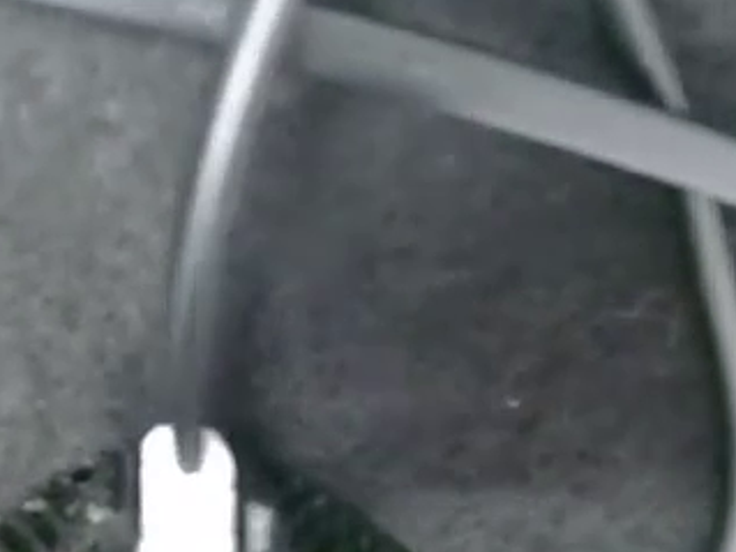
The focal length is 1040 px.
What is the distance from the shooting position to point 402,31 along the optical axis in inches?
3.39

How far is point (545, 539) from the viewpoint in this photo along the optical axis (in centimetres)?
12.8

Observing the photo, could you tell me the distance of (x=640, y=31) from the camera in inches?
3.50

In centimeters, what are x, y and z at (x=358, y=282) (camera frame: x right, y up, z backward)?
(-0.1, -0.1, -10.4)

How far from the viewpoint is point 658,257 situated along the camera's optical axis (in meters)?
0.10

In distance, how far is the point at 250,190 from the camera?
9.7cm

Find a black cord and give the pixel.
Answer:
(234,148)

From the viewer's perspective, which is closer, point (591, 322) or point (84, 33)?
point (84, 33)

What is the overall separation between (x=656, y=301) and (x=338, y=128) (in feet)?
0.12

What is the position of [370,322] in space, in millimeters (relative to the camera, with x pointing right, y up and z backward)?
(0, -5, -107)

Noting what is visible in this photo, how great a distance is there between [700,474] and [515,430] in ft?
0.07

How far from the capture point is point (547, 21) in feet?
0.29

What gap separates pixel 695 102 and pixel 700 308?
0.075ft

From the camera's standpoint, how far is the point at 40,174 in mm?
95

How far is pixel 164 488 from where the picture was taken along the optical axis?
0.360 feet

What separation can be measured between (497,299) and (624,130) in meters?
0.02
